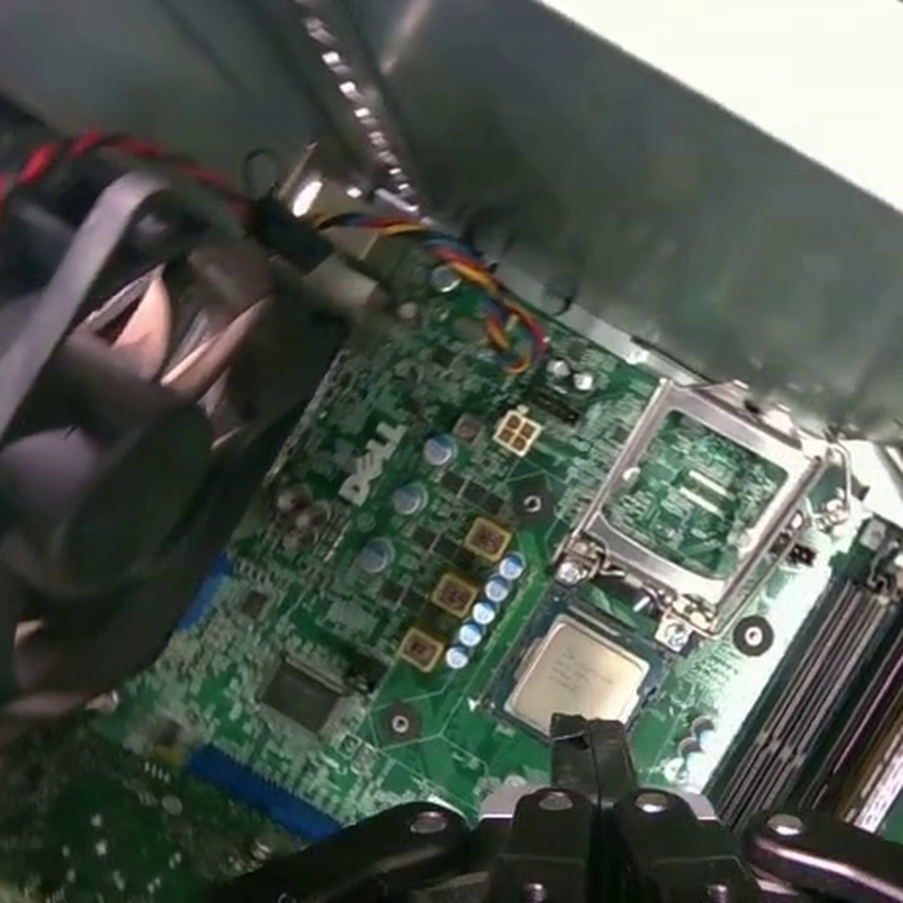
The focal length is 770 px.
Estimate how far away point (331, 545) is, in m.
0.225
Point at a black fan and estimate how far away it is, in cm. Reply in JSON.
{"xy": [98, 456], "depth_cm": 11.3}
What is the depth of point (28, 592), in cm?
12.4
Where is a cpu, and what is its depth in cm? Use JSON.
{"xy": [578, 672], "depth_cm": 21.9}
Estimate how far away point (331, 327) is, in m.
0.162
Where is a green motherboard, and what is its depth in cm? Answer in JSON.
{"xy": [366, 612], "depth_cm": 22.5}
